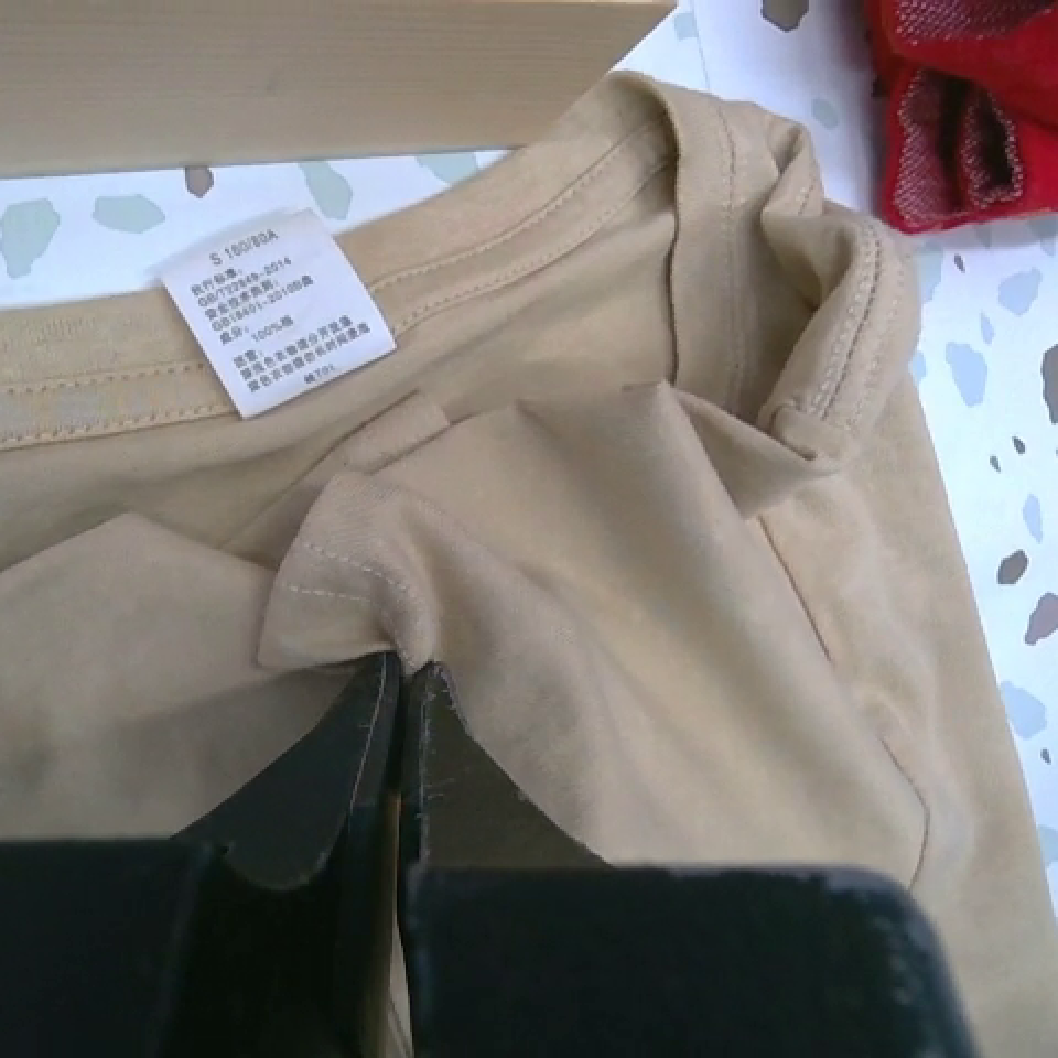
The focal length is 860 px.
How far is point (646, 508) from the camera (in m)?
0.160
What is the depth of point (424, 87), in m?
0.145
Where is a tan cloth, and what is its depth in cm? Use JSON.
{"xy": [51, 596], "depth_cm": 13.4}
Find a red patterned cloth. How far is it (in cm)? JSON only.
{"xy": [1017, 115], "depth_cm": 19.2}
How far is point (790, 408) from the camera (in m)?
0.159
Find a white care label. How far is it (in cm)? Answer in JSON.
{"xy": [272, 298], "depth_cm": 15.1}
